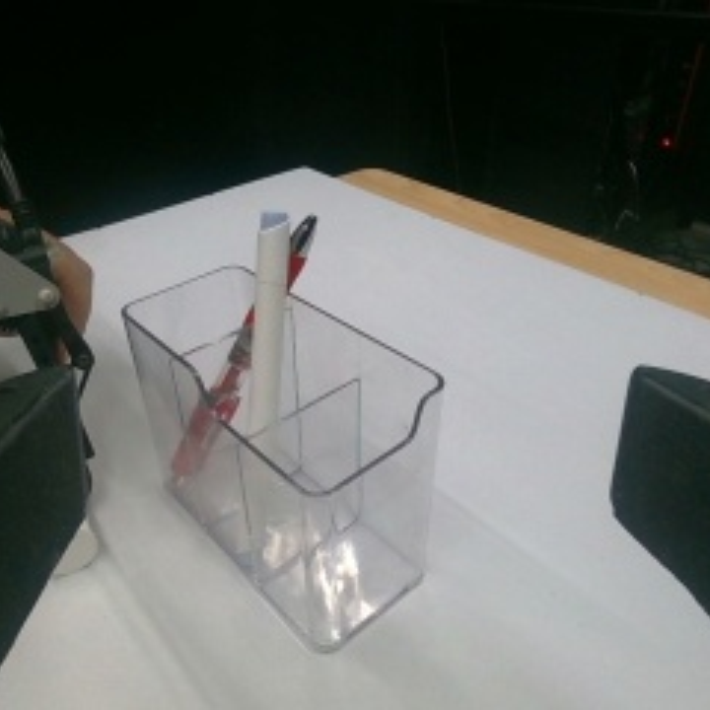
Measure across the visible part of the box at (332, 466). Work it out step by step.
True size ≈ 16.1 cm
Endpoints: (183, 282), (421, 577)
Size in the image = √((421 - 183)² + (577 - 282)²) = 379 px
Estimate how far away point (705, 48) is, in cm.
175.9
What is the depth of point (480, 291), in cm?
47.8
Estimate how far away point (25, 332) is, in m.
0.295
